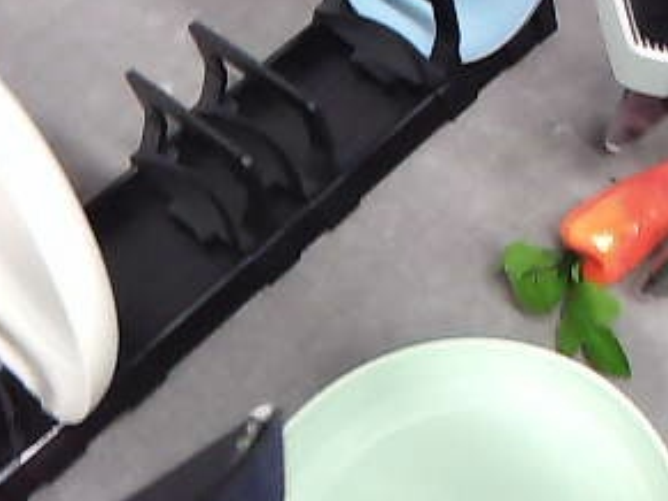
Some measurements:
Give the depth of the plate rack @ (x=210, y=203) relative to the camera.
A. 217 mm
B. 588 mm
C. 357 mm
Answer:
B.
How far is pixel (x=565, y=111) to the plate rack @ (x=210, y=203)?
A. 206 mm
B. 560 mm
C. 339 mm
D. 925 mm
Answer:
A.
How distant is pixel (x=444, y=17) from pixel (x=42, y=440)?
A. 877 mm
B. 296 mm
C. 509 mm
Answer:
B.
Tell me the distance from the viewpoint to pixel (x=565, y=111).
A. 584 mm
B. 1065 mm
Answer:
A.
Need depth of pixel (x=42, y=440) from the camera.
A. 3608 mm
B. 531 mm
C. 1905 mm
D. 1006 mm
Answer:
B.
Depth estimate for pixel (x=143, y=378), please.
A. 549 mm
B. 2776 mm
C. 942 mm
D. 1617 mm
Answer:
A.
